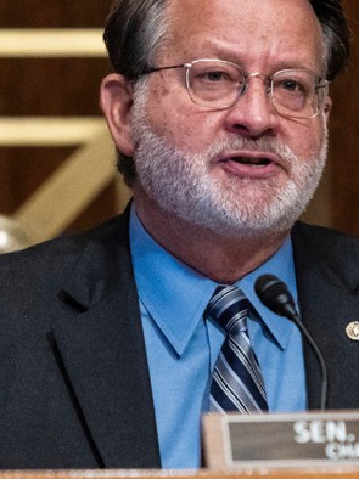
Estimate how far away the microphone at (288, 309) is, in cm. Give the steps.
Edges: (256, 279), (327, 408)
Actual span across the line of sight: about 10.4 cm
Span in pixels = sqrt((327 - 256)^2 + (408 - 279)^2) = 147 px
Focal length: about 5540 px
Distance = focal length * actual span / span in pixels = 5540 * 10.4 / 147 = 391.9 cm
